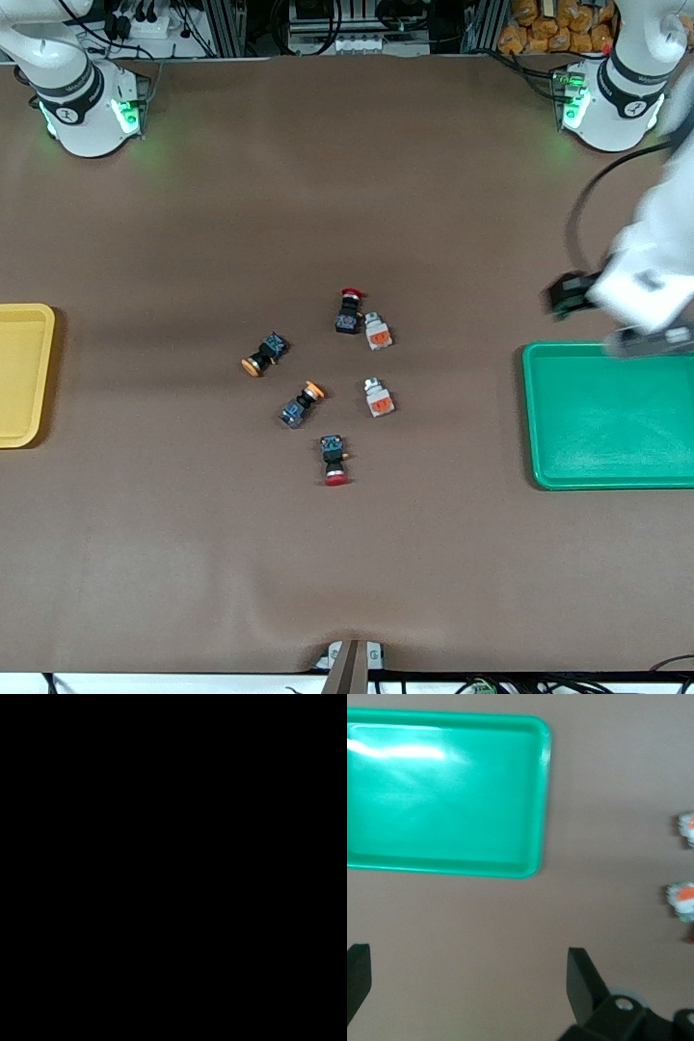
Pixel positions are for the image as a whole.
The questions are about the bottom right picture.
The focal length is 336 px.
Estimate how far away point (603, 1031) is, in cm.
8.8
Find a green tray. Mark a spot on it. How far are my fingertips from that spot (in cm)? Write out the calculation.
Where the fingertips would meet: at (469, 966), depth: about 16.4 cm
Green tray: at (440, 793), depth: about 54.3 cm
Forward = object depth - fingertip depth = 54.3 - 16.4 = 37.9 cm
Right of the fingertips: about -7.0 cm
Down from the fingertips: about -13.8 cm
Distance = sqrt(forward^2 + right^2 + down^2) = sqrt(37.9^2 + (-7.0)^2 + (-13.8)^2) = 40.9 cm
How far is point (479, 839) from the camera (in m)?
0.558
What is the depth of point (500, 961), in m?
0.602
